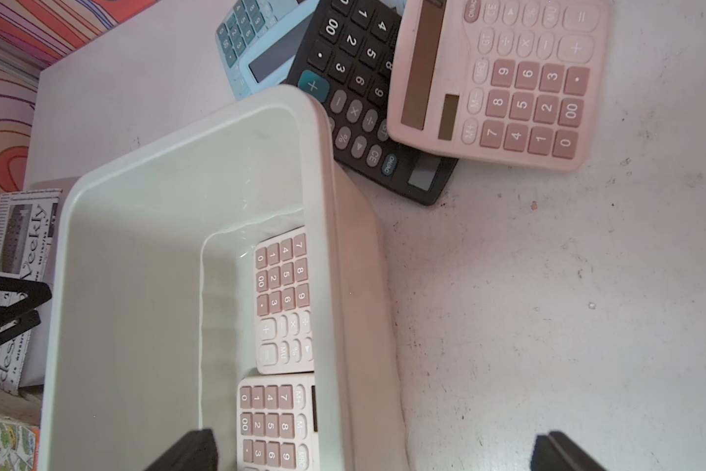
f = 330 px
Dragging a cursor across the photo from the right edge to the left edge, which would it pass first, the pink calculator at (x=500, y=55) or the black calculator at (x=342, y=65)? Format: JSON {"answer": "the pink calculator"}
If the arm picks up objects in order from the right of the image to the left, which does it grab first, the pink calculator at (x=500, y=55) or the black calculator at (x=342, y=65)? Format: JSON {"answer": "the pink calculator"}
